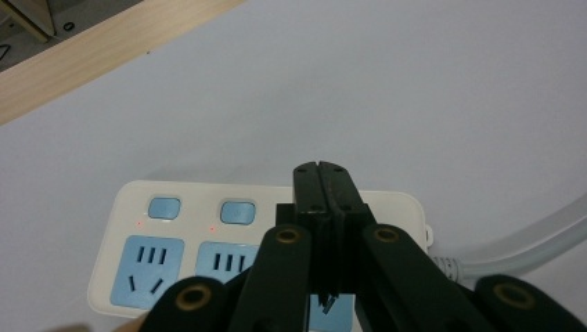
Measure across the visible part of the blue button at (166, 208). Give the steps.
Physical size ≈ 1.8 cm
Endpoints: (148, 208), (179, 208)
Apparent size = 179 − 148 = 31 px
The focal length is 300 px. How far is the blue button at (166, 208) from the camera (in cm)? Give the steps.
Distance = focal length × physical size ÷ apparent size = 300 × 1.8 ÷ 31 = 17.4 cm
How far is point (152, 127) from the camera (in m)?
0.222
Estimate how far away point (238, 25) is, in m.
0.251
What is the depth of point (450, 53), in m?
0.212
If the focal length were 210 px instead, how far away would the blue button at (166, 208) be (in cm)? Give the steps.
Distance = focal length × physical size ÷ apparent size = 210 × 1.8 ÷ 31 = 12.2 cm
